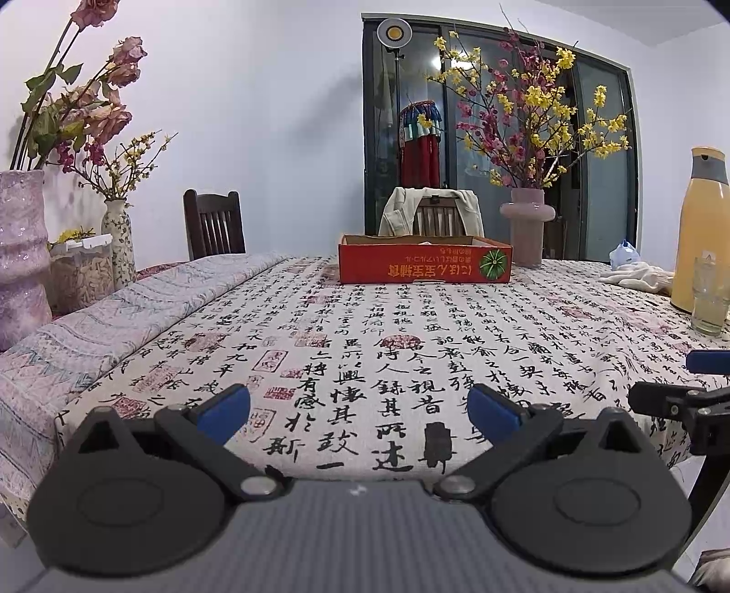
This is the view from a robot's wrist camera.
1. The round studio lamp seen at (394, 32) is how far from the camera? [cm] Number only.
139.5
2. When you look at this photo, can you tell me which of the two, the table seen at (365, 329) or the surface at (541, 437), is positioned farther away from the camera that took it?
table seen at (365, 329)
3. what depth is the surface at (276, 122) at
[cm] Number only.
192.1
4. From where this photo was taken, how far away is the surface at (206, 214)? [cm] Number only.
112.0
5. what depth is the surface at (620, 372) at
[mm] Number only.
226
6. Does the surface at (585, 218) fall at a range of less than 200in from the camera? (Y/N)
Y
